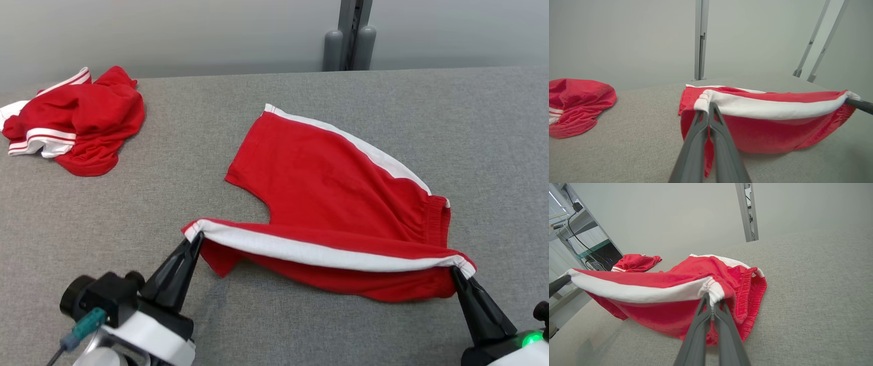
> Does the surface at column 786, row 225 or the surface at column 619, row 223 sit farther from the camera?
The surface at column 619, row 223.
> Taking the surface at column 850, row 305 as the closer one, how much farther is the surface at column 739, row 247? In inches, please.
9.5 inches.
> What's the distance to the surface at column 606, row 342 from the camera position? In inches, please.
10.0 inches.
> Give me the depth of the surface at column 706, row 303. In inches, please.
3.5 inches.
> Along the viewing direction, how far away is the surface at column 702, row 226? In inches, please.
28.0 inches.
